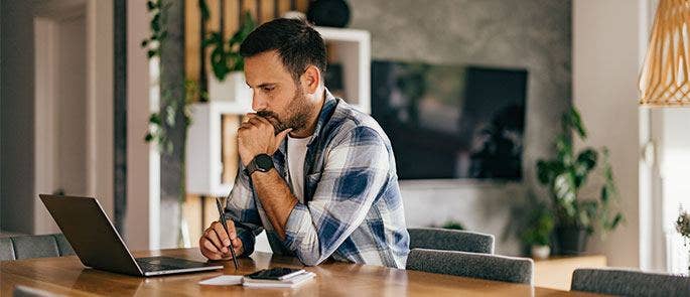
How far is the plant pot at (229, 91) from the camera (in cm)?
491.4
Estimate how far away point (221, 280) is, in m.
2.041
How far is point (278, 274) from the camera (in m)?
2.020
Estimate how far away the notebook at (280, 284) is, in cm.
196.4
